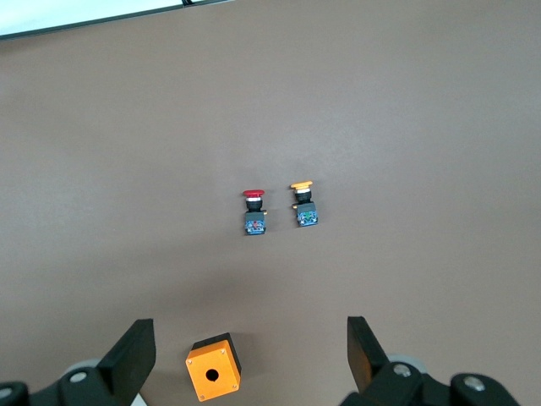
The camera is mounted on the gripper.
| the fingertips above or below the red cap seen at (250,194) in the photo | below |
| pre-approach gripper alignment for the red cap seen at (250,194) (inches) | left: 0.9, up: 1.2 |
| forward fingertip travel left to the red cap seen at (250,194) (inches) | 16.5 |
